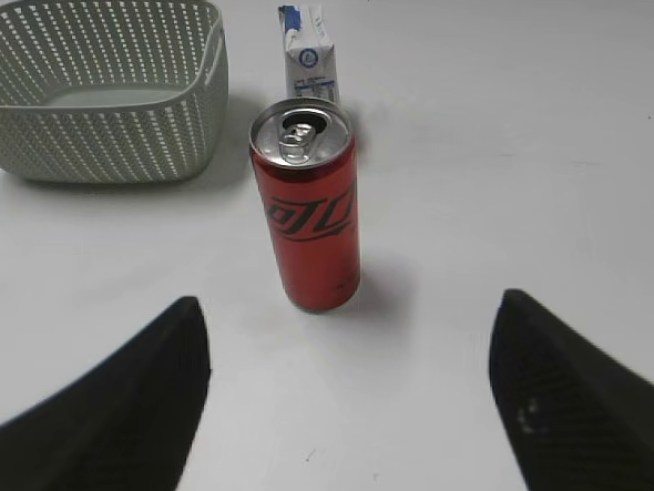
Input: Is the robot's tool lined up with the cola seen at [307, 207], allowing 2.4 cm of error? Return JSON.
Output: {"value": false}
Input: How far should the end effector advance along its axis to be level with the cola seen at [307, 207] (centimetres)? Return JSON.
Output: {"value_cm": 15.7}
